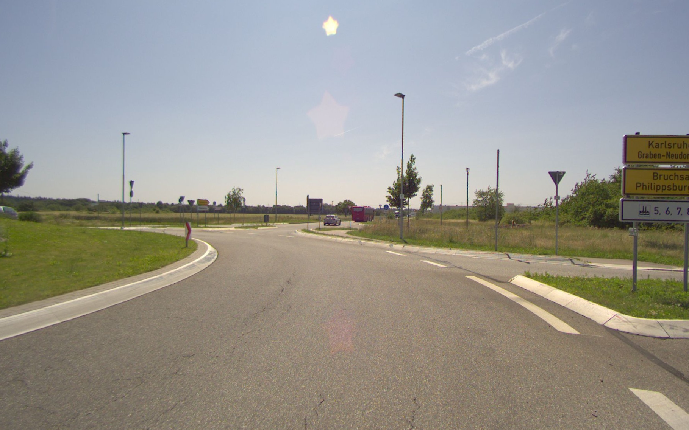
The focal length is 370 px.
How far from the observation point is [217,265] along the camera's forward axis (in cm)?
892

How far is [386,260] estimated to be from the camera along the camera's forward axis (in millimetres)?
11068

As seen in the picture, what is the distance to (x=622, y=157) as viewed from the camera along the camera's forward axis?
669cm

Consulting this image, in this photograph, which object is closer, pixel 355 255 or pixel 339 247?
pixel 355 255

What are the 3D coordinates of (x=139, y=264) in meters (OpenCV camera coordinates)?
(-4.07, 0.95, 7.46)

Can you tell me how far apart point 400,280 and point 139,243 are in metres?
7.92

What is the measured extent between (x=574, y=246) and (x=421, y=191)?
4212 cm

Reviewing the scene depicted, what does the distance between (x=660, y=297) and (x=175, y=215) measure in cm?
6366

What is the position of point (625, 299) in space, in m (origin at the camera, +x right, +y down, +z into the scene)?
(4.70, 1.36, 6.16)

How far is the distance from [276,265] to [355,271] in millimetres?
1992

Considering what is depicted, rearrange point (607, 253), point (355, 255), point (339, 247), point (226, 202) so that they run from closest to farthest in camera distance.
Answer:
point (355, 255), point (339, 247), point (607, 253), point (226, 202)

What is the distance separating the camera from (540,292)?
685 cm

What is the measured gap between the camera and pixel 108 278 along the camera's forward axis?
20.7 ft

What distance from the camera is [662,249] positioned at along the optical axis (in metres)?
15.6

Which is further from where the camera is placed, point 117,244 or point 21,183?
point 21,183

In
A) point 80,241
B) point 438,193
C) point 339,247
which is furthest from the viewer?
point 438,193

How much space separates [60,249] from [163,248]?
7.65 feet

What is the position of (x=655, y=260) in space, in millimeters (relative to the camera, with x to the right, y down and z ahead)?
(12038, 1671, 14278)

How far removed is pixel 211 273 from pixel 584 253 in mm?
15612

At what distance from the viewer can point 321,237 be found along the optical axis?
66.0ft

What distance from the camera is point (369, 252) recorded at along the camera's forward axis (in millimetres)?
13299

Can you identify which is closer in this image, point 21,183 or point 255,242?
point 255,242

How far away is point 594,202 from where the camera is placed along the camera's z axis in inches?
1881
